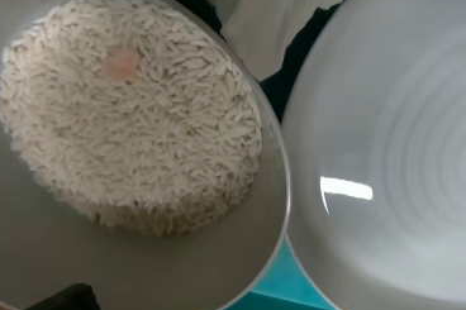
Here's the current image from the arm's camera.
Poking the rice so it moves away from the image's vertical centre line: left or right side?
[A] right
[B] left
A
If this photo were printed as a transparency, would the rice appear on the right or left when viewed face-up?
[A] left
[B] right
A
